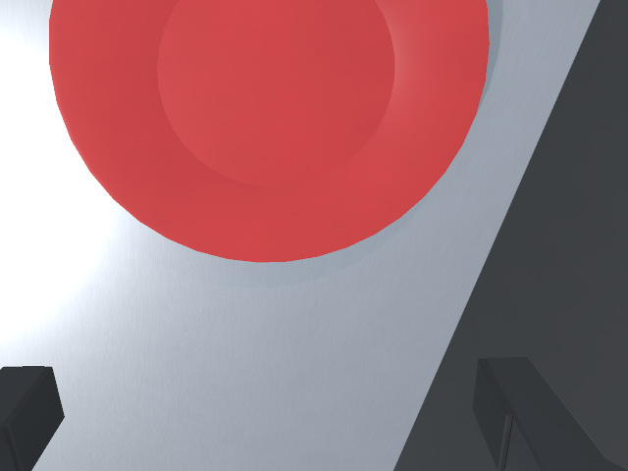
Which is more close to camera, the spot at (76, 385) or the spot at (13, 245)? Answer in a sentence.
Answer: Pretty sure it's the spot at (13, 245).
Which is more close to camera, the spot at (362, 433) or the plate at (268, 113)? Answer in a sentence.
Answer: Pretty sure it's the plate at (268, 113).
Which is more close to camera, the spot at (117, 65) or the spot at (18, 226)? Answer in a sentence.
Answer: Pretty sure it's the spot at (117, 65).
